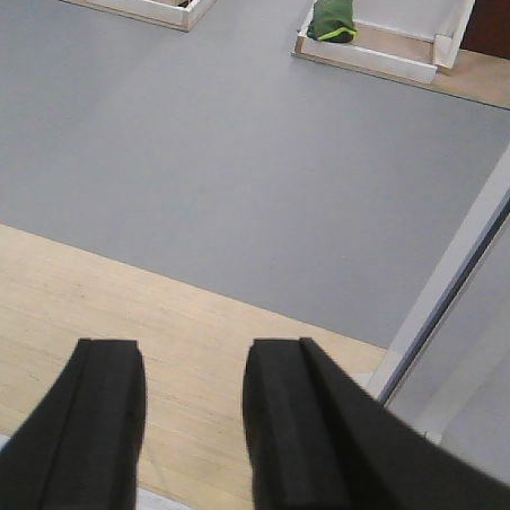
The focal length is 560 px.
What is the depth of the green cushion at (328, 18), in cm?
241.2
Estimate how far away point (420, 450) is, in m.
0.077
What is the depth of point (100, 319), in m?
1.329
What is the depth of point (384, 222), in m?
1.753
